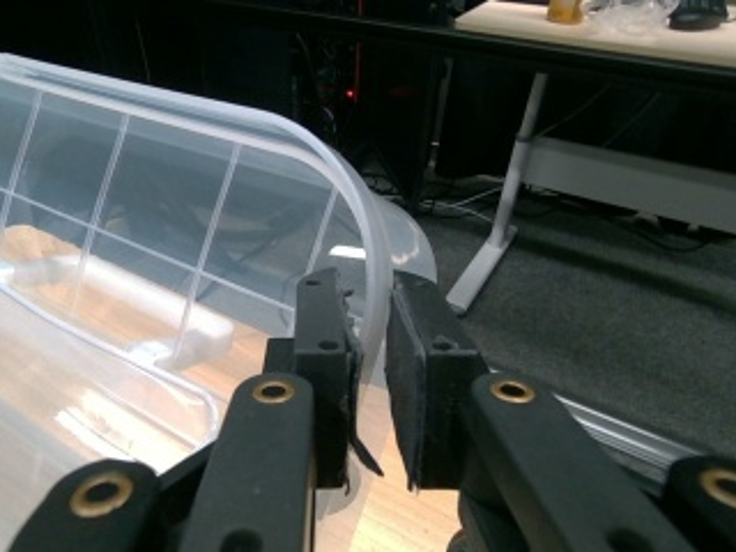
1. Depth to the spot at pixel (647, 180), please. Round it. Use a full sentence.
The camera is separated from the spot at pixel (647, 180) by 1.4 m.
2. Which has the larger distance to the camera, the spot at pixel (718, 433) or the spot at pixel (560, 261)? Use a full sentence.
Checking the spot at pixel (718, 433) against the spot at pixel (560, 261), the farther from the camera turns out to be the spot at pixel (560, 261).
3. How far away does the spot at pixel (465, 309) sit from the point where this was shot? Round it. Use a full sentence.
In camera coordinates, the spot at pixel (465, 309) has a depth of 1.4 m.
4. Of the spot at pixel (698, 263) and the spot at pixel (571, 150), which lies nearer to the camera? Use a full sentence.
Of the spot at pixel (698, 263) and the spot at pixel (571, 150), the shallower in depth is the spot at pixel (571, 150).
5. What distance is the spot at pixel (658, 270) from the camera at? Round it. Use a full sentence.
From the viewpoint of this photo, the spot at pixel (658, 270) is 1.6 m away.
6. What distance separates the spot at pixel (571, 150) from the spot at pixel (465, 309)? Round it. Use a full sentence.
The distance of the spot at pixel (571, 150) from the spot at pixel (465, 309) is about 0.5 m.
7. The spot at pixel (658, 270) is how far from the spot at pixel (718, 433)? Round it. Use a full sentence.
The spot at pixel (718, 433) and the spot at pixel (658, 270) are 0.6 m apart.
